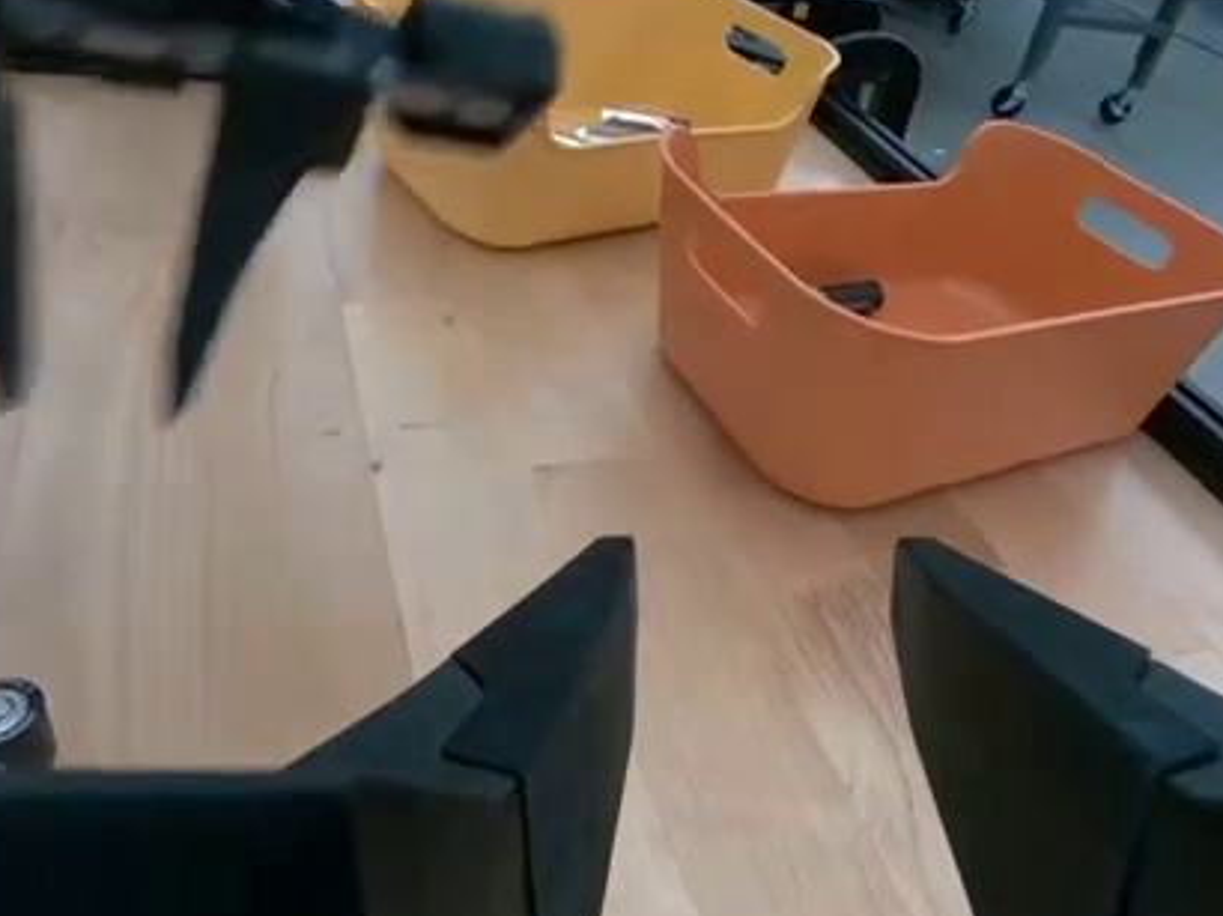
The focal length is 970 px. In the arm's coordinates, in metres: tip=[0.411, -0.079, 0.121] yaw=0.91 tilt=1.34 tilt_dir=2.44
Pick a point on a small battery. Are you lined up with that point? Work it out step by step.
Small battery: at (1, 738)
Spot straight below the gripper: below the image
Error right in the image ≈ -0.112 m
Error up in the image ≈ 0.020 m
Image right, in the arm's axes = (cos(yaw), sin(yaw)) = (cos(0.91), sin(0.91)) = (0.614, 0.790)
Image up, in the arm's axes = (-sin(yaw), cos(yaw)) = (-0.790, 0.614)
Move = error right · image right + error up · image up = -0.112 · (0.614, 0.790) + 0.020 · (-0.790, 0.614) = (-0.085, -0.076) m
New position = tip + move = (0.411, -0.079) + (-0.085, -0.076) = (0.326, -0.155) m
Length of the move = √((-0.085)² + (-0.076)²) = 0.114 m
Lined up (within 0.02 m)? 0.114 ≥ 0.02, so no
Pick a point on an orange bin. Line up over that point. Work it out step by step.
Orange bin: at (1021, 350)
Spot straight below the gripper: below the image
Error right in the image ≈ 0.099 m
Error up in the image ≈ 0.167 m
Image right, in the arm's axes = (cos(yaw), sin(yaw)) = (cos(0.91), sin(0.91)) = (0.614, 0.790)
Image up, in the arm's axes = (-sin(yaw), cos(yaw)) = (-0.790, 0.614)
Move = error right · image right + error up · image up = 0.099 · (0.614, 0.790) + 0.167 · (-0.790, 0.614) = (-0.071, 0.181) m
New position = tip + move = (0.411, -0.079) + (-0.071, 0.181) = (0.340, 0.102) m
Length of the move = √((-0.071)² + 0.181²) = 0.194 m
Lined up before moving (within 0.02 m)? 0.194 ≥ 0.02, so no
